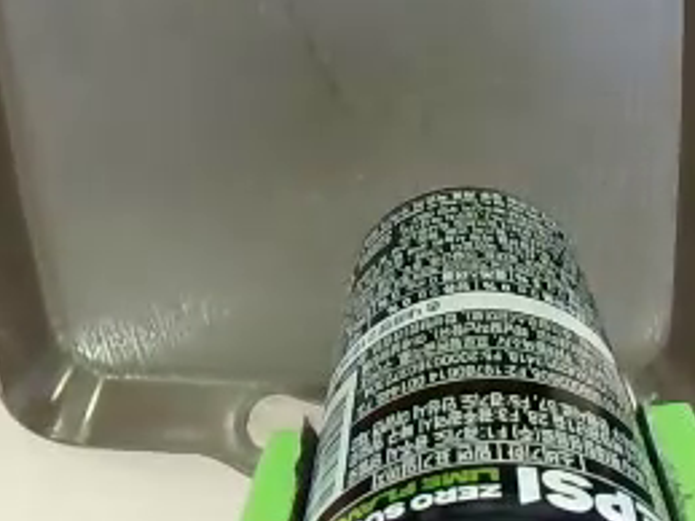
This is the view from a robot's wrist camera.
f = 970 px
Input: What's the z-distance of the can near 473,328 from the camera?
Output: That's 15.4 centimeters.
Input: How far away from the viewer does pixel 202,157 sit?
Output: I'd estimate 35.3 centimeters.
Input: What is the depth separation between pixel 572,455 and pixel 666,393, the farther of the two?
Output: By about 24.3 centimeters.
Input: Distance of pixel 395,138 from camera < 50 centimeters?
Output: yes
